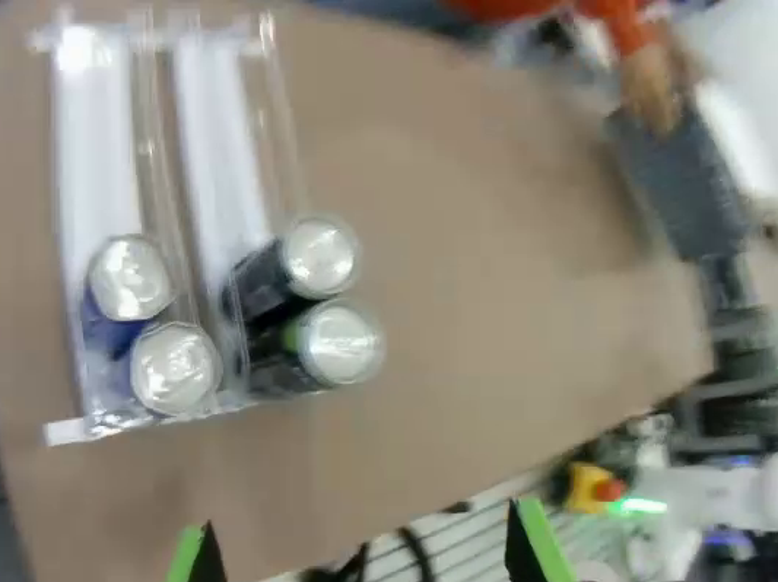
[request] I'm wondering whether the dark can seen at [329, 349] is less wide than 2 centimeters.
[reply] no
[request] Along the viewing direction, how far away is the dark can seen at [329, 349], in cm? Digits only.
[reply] 32.5
